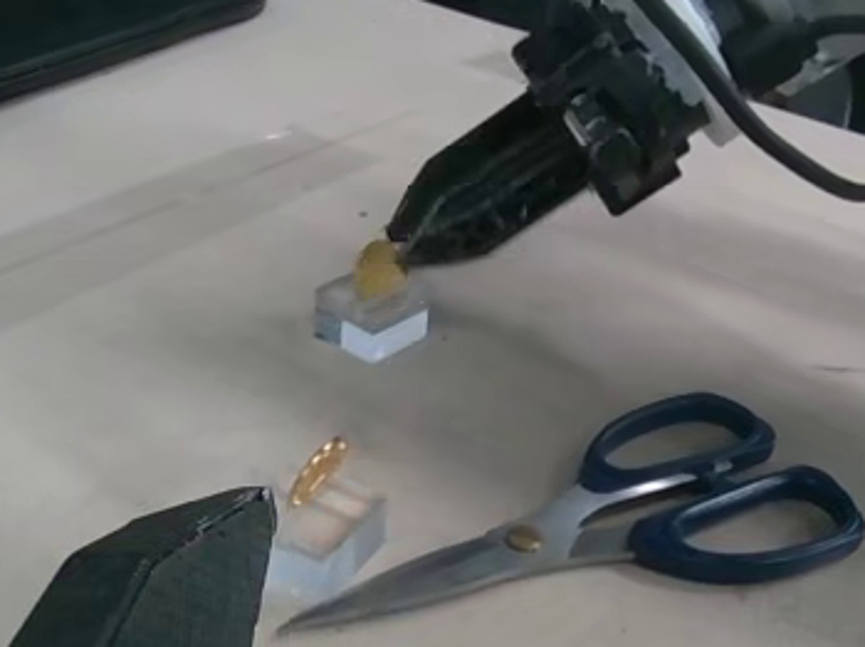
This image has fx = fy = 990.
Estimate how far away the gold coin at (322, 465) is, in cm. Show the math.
Actual size ≈ 2.1 cm
Edges: (290, 501), (345, 441)
Size in pixels = √((345 − 290)² + (501 − 441)²) = 81 px
Depth = focal length × actual size / size in pixels = 990 × 2.1 / 81 = 25.7 cm
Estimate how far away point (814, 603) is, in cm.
27.5
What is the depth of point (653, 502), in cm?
29.6
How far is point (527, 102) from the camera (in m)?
0.314
